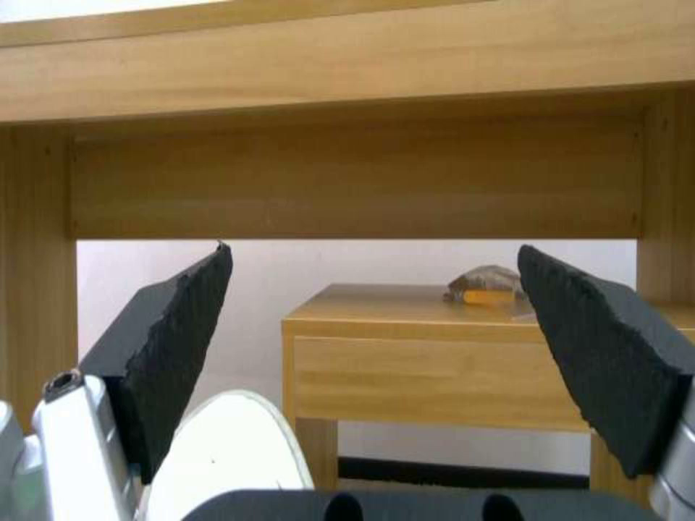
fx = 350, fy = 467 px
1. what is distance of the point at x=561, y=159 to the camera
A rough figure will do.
I'd say 66 centimeters.
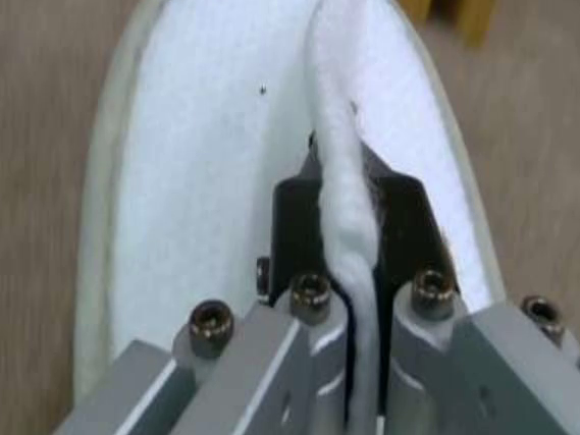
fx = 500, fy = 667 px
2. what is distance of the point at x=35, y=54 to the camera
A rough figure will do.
I'd say 39 centimeters.
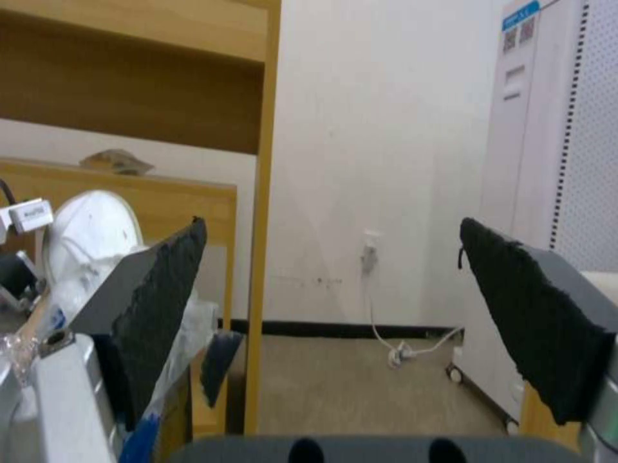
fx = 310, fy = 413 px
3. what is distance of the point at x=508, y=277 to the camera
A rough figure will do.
I'd say 10 centimeters.
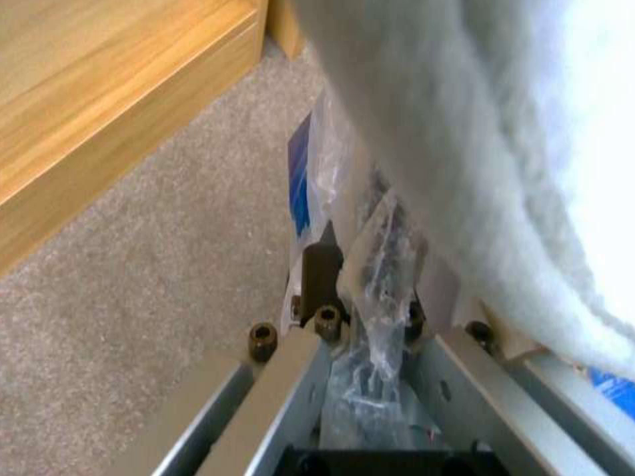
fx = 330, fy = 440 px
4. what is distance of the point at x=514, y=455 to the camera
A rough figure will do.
I'd say 7 centimeters.
